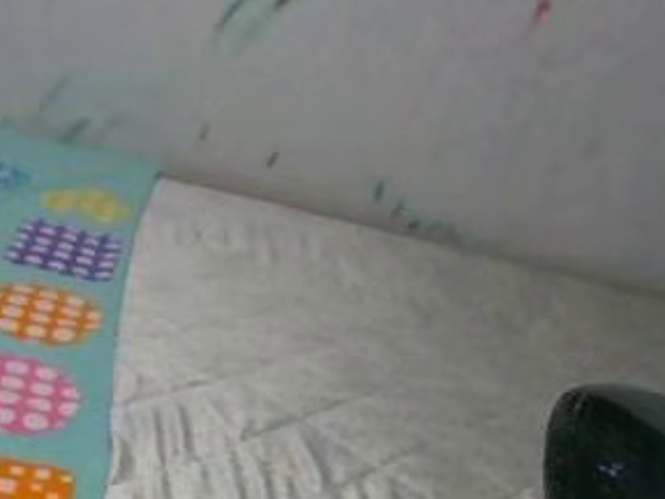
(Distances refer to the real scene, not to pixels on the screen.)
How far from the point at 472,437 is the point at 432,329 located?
0.848 ft

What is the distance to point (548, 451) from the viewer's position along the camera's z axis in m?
0.107

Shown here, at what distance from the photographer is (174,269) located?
1.144 m

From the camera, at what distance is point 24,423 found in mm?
758

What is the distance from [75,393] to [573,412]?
30.57 inches

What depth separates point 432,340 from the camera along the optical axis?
1185 millimetres

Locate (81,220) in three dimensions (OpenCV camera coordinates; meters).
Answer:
(-0.317, -0.037, 1.180)

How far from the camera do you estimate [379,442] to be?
36.17 inches

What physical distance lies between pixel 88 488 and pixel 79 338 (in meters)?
0.238

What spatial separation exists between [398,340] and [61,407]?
0.477m

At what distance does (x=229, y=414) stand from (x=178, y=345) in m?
0.127

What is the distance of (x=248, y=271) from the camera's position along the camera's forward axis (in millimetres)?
1211

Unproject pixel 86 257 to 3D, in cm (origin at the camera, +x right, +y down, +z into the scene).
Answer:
(-28.7, 0.9, 108.7)

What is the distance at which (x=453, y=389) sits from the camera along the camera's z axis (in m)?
1.075

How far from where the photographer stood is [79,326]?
36.81 inches

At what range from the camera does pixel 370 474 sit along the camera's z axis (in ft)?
2.818

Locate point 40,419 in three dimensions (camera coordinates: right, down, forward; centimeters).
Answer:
(-24.8, 14.4, 77.2)
